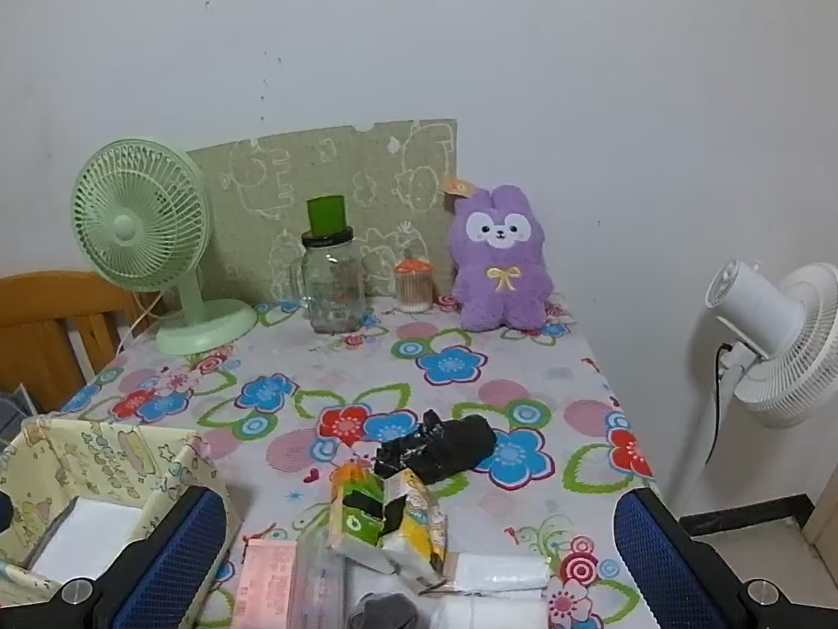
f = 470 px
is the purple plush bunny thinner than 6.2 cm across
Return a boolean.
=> False
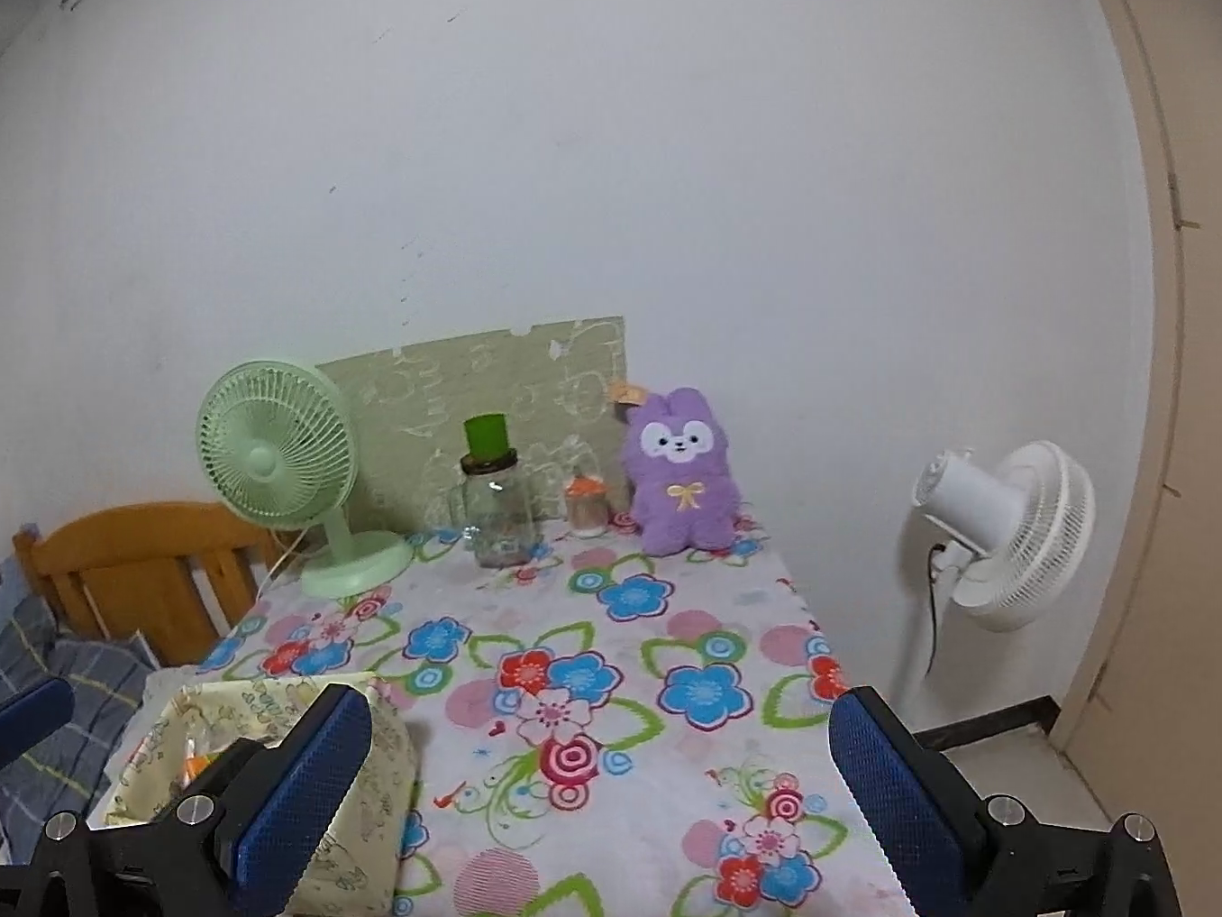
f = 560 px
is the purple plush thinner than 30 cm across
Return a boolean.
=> True
